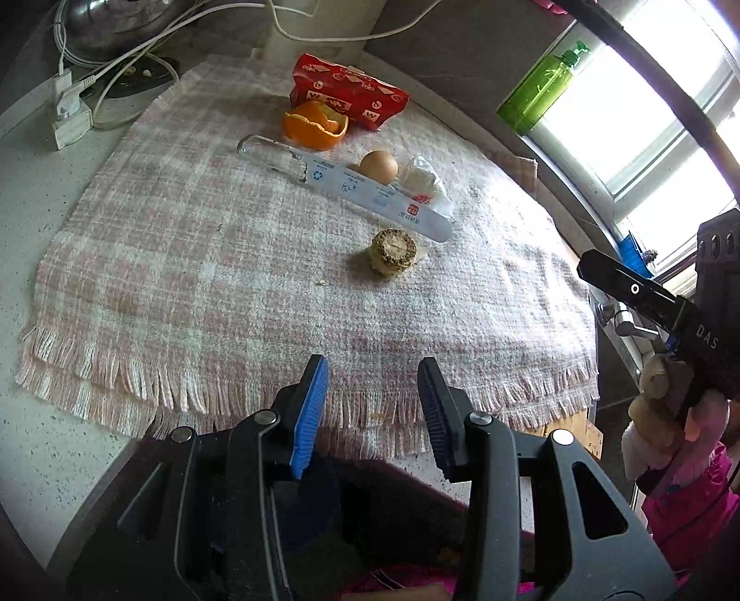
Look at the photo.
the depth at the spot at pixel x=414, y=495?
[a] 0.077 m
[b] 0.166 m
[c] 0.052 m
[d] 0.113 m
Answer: b
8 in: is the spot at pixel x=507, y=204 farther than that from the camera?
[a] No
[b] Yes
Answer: b
